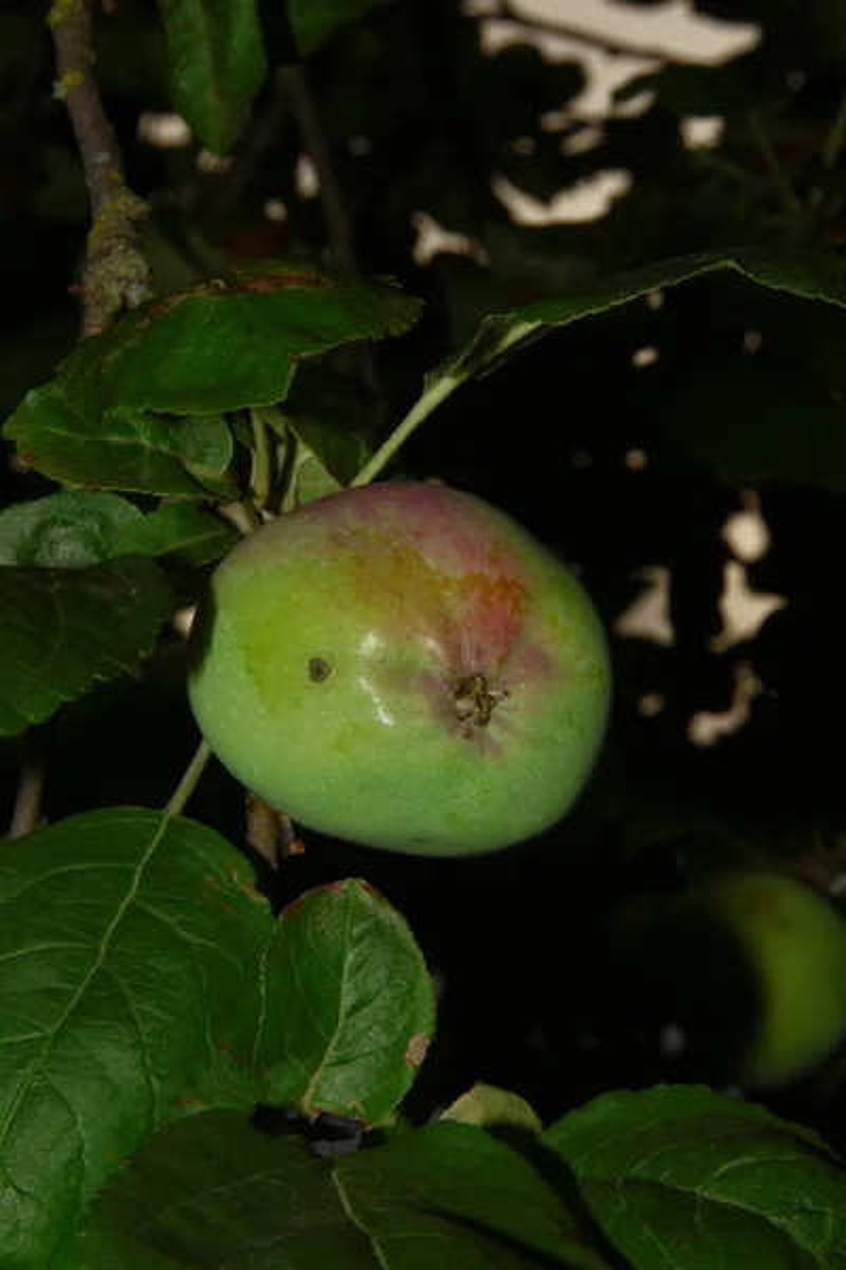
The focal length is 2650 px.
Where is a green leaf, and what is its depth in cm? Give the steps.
Position in the image: (330, 1205)
Edge pixels: (98, 1201), (572, 1213)
Span in the image = √((572 − 98)² + (1213 − 1201)²) = 474 px
True span ≈ 6.5 cm
Distance = focal length × true span / span in the image = 2650 × 6.5 / 474 = 36.3 cm
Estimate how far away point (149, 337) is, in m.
0.403
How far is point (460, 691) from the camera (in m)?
0.402
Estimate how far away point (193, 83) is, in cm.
52.2
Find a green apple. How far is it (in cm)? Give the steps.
Position in the image: (400, 669)
Edge pixels: (197, 614), (603, 729)
Span in the image = √((603 − 197)² + (729 − 614)²) = 422 px
True span ≈ 6.4 cm
Distance = focal length × true span / span in the image = 2650 × 6.4 / 422 = 40.2 cm
